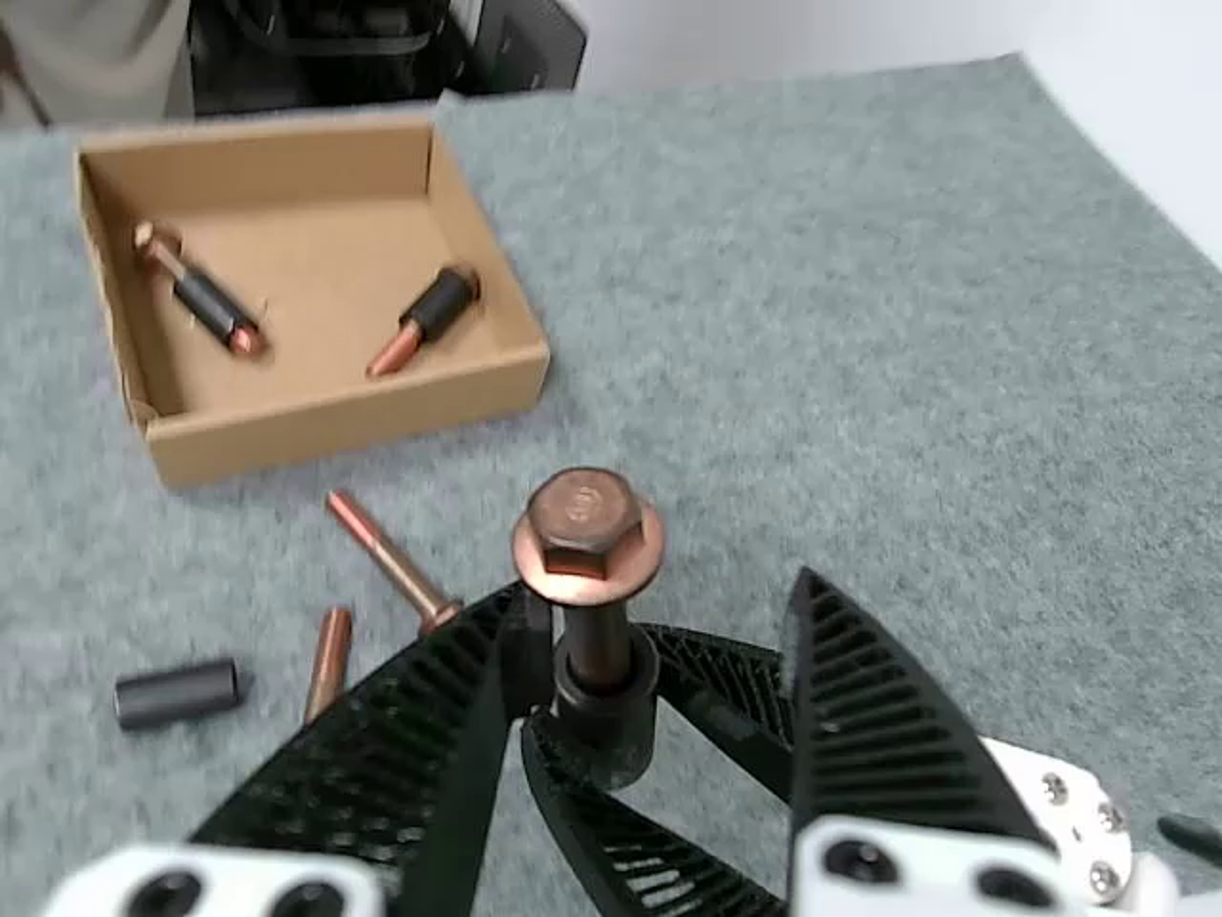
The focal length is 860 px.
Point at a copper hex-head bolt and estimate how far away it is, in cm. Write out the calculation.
Position in the image: (587, 535)
Opposite edges: (515, 556), (638, 591)
Span in pixels = √((638 - 515)² + (591 - 556)²) = 128 px
Physical span ≈ 1.8 cm
Depth = focal length · physical span / span in pixels = 860 · 1.8 / 128 = 12.1 cm
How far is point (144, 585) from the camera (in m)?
0.314
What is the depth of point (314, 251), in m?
0.397
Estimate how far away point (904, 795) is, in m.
0.085
